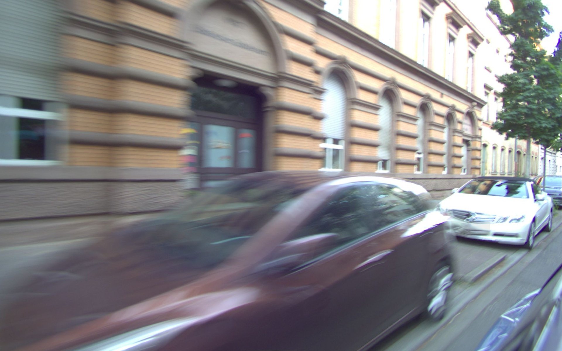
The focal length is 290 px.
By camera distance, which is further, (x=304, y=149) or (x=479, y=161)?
(x=479, y=161)

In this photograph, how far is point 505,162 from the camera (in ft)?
77.1

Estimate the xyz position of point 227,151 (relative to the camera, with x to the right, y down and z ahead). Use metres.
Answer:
(-1.29, -0.53, 7.57)

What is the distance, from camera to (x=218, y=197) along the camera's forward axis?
2587mm

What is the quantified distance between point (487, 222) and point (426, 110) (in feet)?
31.5

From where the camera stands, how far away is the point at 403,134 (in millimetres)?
12179

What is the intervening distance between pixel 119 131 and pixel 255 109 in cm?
369

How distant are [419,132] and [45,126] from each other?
554 inches

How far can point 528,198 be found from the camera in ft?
20.4

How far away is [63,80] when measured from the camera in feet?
16.1

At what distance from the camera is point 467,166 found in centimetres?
1857

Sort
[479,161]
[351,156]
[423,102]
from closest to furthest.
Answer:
[351,156], [423,102], [479,161]

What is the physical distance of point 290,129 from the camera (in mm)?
7646

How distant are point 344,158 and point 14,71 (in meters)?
8.62

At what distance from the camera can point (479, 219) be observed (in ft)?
19.4

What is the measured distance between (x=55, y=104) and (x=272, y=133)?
4.57 metres

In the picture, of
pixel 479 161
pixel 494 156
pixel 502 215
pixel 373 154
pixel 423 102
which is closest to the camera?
pixel 502 215

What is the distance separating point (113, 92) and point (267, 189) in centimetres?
442

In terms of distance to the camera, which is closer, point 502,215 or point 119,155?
point 119,155

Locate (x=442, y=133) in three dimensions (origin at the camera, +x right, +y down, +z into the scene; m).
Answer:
(8.44, -1.90, 14.83)

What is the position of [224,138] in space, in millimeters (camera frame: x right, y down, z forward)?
(-1357, -840, 7494)

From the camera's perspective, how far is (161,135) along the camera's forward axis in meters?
5.58

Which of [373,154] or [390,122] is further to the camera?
[390,122]
